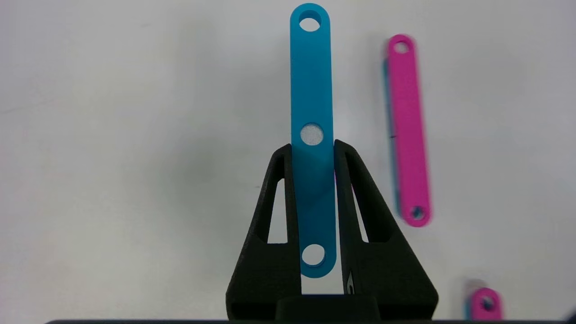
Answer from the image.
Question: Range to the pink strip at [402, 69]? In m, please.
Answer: roughly 0.199 m

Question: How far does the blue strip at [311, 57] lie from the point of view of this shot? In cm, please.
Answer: roughly 13.3 cm

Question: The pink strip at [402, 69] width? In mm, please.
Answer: roughly 21 mm

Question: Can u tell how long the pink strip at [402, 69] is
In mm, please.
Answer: roughly 130 mm

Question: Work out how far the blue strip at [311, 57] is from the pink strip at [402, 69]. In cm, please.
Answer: roughly 9.5 cm

